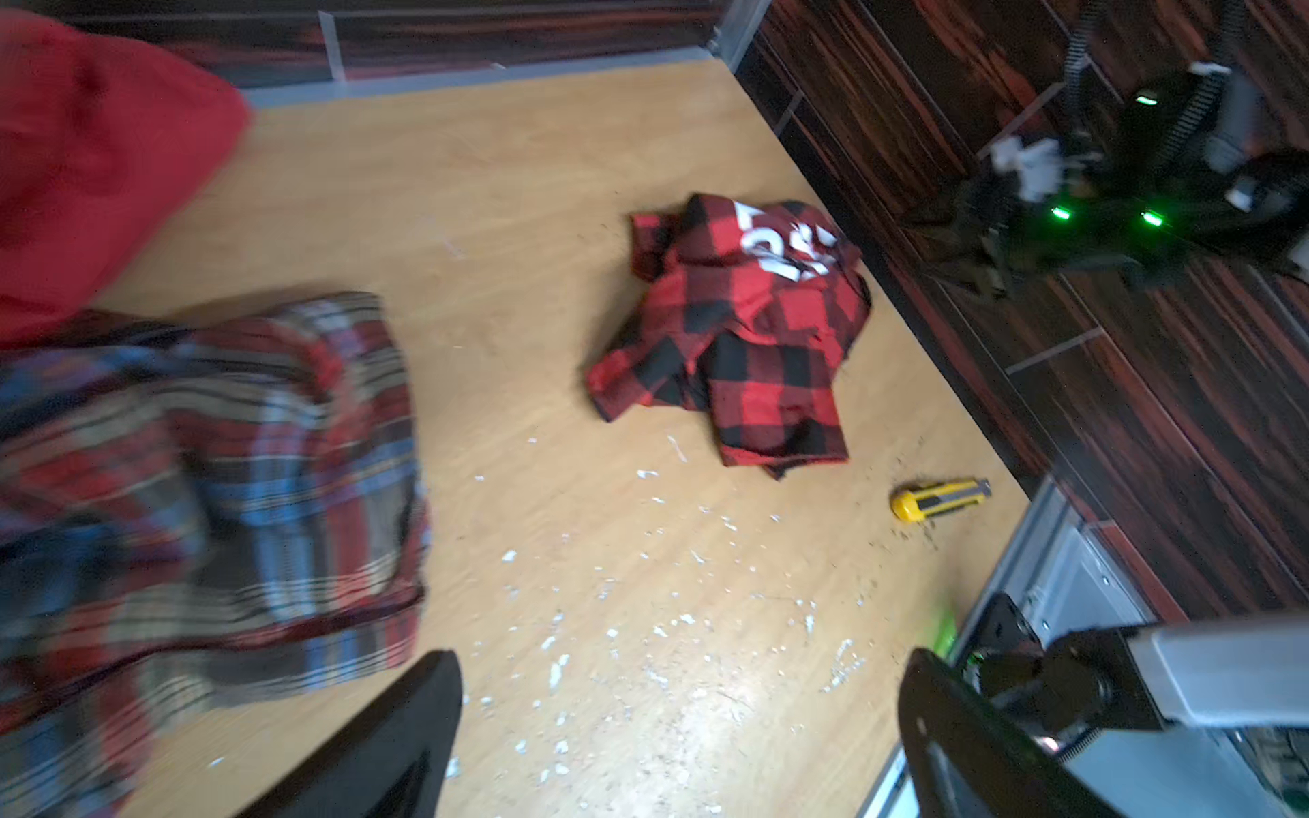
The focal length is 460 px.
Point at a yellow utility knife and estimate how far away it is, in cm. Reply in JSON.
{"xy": [915, 504], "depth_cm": 46.8}
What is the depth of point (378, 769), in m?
0.069
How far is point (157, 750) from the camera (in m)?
0.227
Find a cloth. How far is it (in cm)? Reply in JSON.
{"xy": [215, 532], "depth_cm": 21.9}
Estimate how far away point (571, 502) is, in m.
0.350
